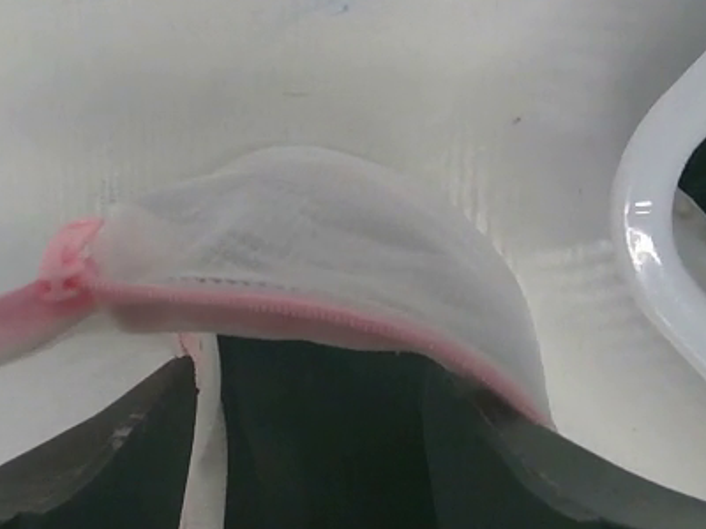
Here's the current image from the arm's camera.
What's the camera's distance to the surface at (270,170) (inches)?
Roughly 10.4 inches
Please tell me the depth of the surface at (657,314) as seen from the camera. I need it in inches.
Roughly 6.6 inches
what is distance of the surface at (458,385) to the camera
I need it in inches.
Roughly 4.9 inches
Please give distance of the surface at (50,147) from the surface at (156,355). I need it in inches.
Roughly 3.7 inches
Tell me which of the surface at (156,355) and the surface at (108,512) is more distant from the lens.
The surface at (156,355)
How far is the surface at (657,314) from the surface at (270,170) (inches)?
Roughly 5.9 inches
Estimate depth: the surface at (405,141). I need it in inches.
Roughly 10.6 inches
